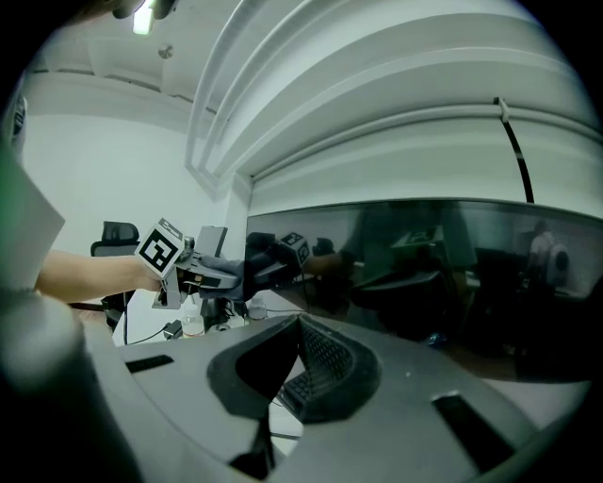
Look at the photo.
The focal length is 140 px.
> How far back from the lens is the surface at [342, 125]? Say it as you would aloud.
fifty-eight centimetres
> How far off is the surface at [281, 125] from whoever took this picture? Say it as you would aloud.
sixty-nine centimetres
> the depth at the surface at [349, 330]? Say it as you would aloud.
eight centimetres
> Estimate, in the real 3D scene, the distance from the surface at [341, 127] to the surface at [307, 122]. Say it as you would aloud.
seventeen centimetres
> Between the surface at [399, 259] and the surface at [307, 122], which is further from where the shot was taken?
the surface at [307, 122]
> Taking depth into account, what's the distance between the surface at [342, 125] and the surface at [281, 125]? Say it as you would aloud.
thirty-six centimetres
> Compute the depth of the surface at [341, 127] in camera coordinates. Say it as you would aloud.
fifty-nine centimetres
